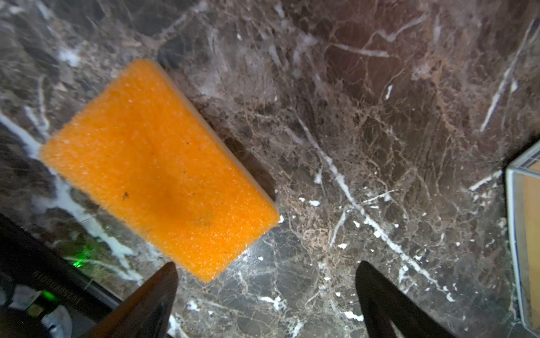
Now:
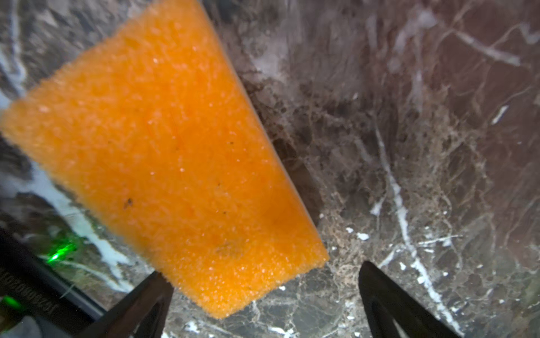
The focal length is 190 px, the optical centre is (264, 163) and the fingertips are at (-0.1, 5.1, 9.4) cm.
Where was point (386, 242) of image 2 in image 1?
[335, 205]
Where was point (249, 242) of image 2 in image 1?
[215, 213]
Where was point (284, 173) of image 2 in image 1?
[231, 159]
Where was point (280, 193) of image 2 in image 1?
[229, 173]
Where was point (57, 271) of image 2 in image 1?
[79, 269]
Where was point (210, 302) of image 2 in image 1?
[197, 268]
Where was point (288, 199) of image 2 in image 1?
[236, 176]
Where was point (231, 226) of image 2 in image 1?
[200, 203]
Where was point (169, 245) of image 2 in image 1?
[158, 223]
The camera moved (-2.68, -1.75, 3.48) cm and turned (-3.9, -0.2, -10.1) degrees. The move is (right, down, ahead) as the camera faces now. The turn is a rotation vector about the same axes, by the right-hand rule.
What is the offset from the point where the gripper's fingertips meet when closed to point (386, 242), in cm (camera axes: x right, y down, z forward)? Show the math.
In image 1: (335, 205)
Lens distortion: small
With the camera's turn undone = (335, 205) rotated by (3.9, 0.2, 10.1) degrees = (327, 203)
Parallax in x = 327 - 386 = -59 px
Pixels from centre = 327 - 264 = 63 px
Depth = (focal length * move right - pixels from centre * move ahead) / parallax = (190 * (-2.68) - 63 * 3.48) / (-59) = (-509.2 - 219.24) / (-59) = -728.44 / (-59) = 12.3 cm
Right of the camera ≈ 7.9 cm
Down from the camera ≈ 4.8 cm
Offset = (right, down, depth) - fingertips = (7.9, 4.8, 12.3) - (-0.1, 5.1, 9.4) = (8.0, -0.3, 2.9) cm
If I closed now, would that point be between the fingertips? no
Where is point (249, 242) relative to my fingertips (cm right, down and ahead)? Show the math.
In image 1: (215, 213)
Lens distortion: small
With the camera's turn undone = (215, 213) rotated by (3.9, 0.2, 10.1) degrees = (210, 190)
Parallax in y = 190 - 242 = -52 px
Pixels from centre = 190 - 163 = 27 px
Depth = (focal length * move down - pixels from centre * move ahead) / parallax = (190 * (-1.75) - 27 * 3.48) / (-52) = (-332.5 - 93.96) / (-52) = -426.46 / (-52) = 8.2 cm
Right of the camera ≈ -0.7 cm
Down from the camera ≈ 3.2 cm
Offset = (right, down, depth) - fingertips = (-0.7, 3.2, 8.2) - (-0.1, 5.1, 9.4) = (-0.6, -1.9, -1.2) cm
If I closed now, would that point be between the fingertips? no
